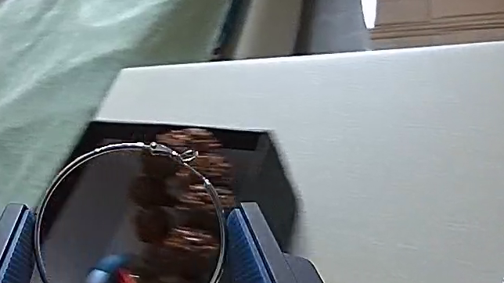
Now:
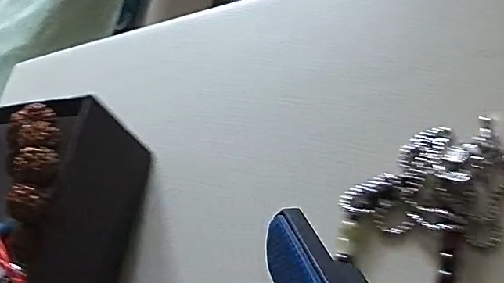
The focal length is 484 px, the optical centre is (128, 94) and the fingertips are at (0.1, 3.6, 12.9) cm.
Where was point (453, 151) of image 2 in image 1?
out of view
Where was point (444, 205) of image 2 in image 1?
out of view
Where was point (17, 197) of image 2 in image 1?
[186, 244]
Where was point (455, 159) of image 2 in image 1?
out of view
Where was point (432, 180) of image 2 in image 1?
out of view
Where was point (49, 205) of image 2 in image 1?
[218, 255]
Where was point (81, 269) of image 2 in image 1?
out of view
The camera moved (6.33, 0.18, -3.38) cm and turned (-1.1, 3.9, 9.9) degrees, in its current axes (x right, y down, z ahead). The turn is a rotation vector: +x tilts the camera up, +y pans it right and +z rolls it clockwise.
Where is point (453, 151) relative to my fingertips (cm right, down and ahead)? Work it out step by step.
Match in image 1: out of view, so can't triangulate
Depth ≈ 15.5 cm
Right of the camera ≈ 12.5 cm
Down from the camera ≈ 2.2 cm
Offset = (right, down, depth) - fingertips = (12.5, 2.2, 15.5) - (0.1, 3.6, 12.9) = (12.4, -1.4, 2.6) cm
Would closing now pinch that exact spot? no
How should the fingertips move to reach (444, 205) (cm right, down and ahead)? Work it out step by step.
Match in image 1: out of view, so can't triangulate
Depth ≈ 15.0 cm
Right of the camera ≈ 11.9 cm
Down from the camera ≈ 4.2 cm
Offset = (right, down, depth) - fingertips = (11.9, 4.2, 15.0) - (0.1, 3.6, 12.9) = (11.8, 0.6, 2.1) cm
Would closing now pinch that exact spot? no
